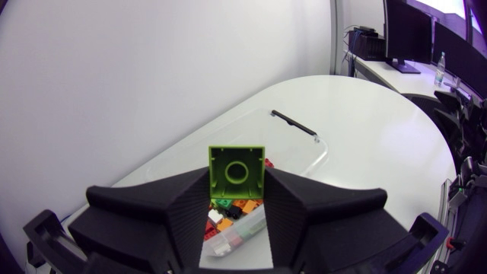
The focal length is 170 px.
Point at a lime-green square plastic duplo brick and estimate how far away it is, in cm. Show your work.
Location: (237, 174)
Edges: (236, 146), (236, 199)
Size in pixels = 199 − 146 = 53 px
Physical size ≈ 3.4 cm
Depth = focal length × physical size / size in pixels = 170 × 3.4 / 53 = 10.9 cm
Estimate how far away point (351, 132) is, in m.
0.489
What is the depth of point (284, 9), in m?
0.719
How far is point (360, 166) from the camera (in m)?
0.381
